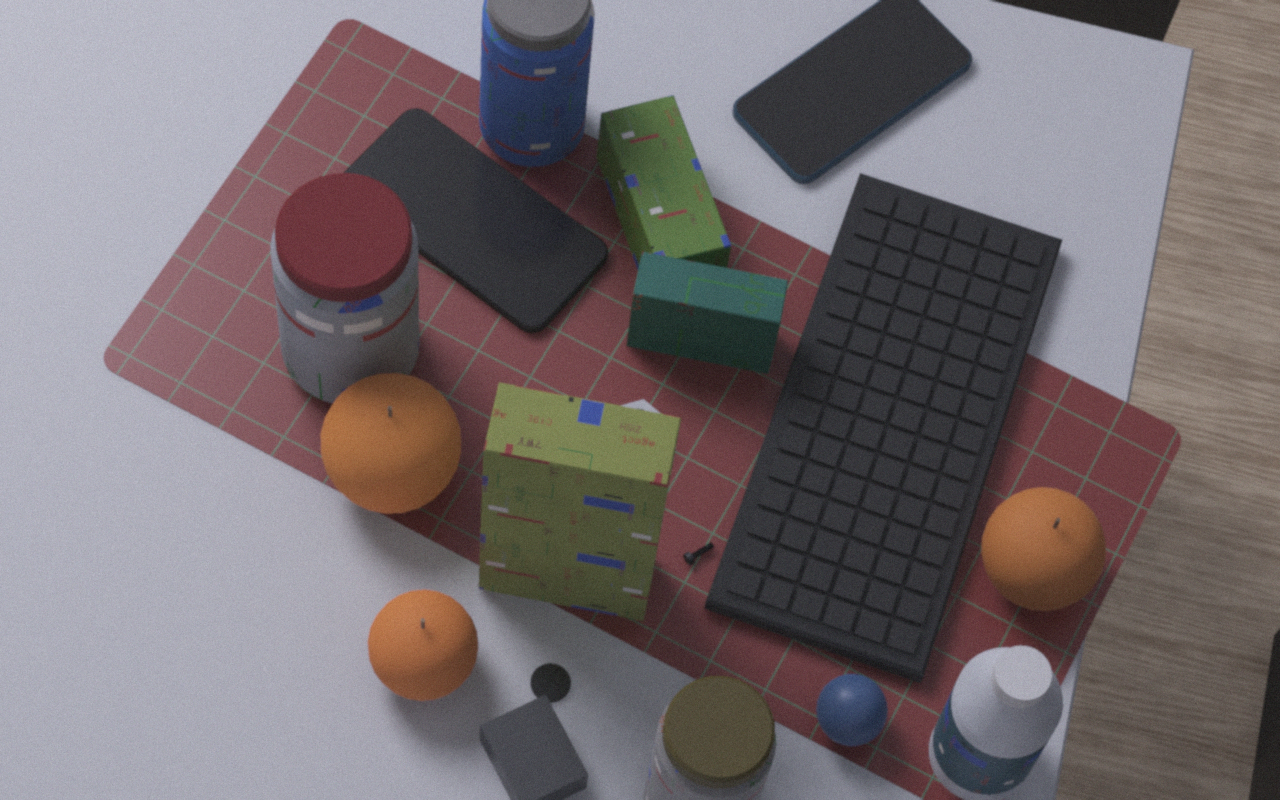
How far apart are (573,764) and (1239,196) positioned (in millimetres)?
1446

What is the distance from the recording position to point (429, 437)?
1.588 m

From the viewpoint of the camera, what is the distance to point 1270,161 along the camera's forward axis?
2.817 metres

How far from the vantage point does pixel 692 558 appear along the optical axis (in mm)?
1632

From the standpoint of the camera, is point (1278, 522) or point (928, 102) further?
point (1278, 522)

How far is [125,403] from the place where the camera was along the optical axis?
166.0cm

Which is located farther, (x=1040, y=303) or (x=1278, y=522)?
(x=1278, y=522)

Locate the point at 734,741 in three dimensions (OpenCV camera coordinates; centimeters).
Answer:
(4.8, 17.5, 145.6)

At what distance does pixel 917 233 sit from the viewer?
1.726 metres

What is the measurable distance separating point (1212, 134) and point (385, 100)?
1.293m

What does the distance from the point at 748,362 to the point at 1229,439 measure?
1.113 m

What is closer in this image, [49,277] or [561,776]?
[561,776]

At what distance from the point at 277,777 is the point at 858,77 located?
57.0cm

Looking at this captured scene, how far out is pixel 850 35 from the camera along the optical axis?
1.793m

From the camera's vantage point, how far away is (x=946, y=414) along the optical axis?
65.93 inches

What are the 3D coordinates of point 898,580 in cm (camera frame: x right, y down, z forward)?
(14.7, 10.3, 162.4)

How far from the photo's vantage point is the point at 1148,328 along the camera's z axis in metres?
2.727
